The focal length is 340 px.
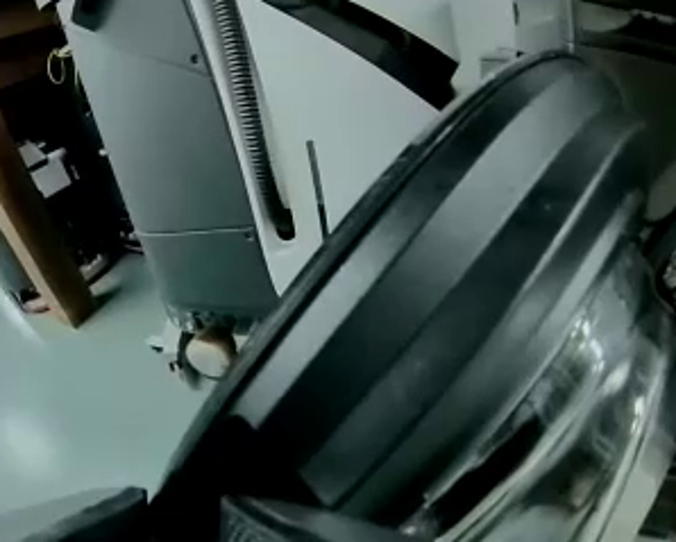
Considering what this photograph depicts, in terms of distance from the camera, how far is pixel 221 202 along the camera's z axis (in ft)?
1.941

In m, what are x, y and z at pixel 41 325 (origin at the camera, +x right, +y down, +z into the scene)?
(-1.249, 0.206, 1.091)

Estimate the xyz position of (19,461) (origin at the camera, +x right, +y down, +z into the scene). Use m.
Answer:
(-0.859, 0.544, 0.584)

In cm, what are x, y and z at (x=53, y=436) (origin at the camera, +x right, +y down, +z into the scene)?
(-78.2, 47.8, 67.3)

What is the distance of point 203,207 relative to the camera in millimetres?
602

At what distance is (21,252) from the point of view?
878mm

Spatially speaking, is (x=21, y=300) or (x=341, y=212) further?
(x=21, y=300)

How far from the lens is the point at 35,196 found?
0.859 m

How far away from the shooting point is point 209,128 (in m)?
0.521

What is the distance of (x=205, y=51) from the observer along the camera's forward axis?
0.458m

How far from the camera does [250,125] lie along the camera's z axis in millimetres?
513

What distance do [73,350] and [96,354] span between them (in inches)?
5.04

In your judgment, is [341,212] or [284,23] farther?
[341,212]

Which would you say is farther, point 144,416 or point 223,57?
point 144,416

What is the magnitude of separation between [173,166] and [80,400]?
796 millimetres

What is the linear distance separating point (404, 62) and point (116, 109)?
1.575 feet

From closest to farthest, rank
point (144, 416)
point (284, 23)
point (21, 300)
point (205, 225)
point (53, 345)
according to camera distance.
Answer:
point (284, 23) → point (205, 225) → point (144, 416) → point (53, 345) → point (21, 300)

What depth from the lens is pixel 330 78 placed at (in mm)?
483

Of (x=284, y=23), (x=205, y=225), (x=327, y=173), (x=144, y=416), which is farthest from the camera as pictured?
(x=144, y=416)

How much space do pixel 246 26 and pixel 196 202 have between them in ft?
1.008

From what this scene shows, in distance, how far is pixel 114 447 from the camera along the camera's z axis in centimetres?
68.2

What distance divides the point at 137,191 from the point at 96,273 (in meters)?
1.091

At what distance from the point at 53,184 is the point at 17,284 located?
50.2 centimetres
